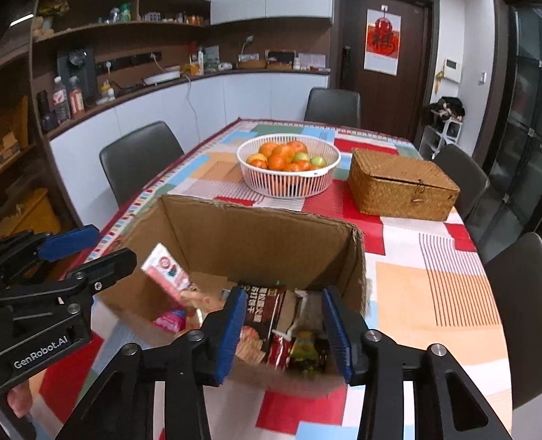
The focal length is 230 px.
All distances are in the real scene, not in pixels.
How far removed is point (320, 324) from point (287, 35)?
217.2cm

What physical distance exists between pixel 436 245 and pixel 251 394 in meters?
0.427

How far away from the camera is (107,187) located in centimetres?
88.2

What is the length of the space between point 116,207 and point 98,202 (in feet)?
0.389

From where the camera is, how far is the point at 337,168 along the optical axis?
2.051 feet

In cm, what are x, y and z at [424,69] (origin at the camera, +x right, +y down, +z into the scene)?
(138.8, -143.4, 141.3)

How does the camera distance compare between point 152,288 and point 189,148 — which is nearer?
point 152,288

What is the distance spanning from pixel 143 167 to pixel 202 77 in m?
1.046

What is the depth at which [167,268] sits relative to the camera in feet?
0.755

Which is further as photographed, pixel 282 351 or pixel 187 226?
pixel 187 226

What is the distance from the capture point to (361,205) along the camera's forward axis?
455 millimetres

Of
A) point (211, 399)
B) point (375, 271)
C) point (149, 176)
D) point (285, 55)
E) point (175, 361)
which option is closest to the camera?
point (175, 361)

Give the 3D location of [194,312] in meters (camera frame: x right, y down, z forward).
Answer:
(-0.084, 0.098, 0.223)

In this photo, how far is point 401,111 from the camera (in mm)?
1822

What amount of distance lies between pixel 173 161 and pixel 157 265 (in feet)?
2.611

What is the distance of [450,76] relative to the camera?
4.164 feet

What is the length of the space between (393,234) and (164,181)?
1.879ft

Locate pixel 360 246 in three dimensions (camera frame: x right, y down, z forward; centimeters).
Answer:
(7.6, 2.3, 18.5)

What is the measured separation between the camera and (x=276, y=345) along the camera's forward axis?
0.226 metres

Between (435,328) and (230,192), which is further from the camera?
(230,192)

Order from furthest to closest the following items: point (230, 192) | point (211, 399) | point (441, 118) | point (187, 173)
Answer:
point (441, 118) → point (187, 173) → point (230, 192) → point (211, 399)

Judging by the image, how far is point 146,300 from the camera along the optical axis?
231 millimetres

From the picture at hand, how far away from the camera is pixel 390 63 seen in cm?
155.8
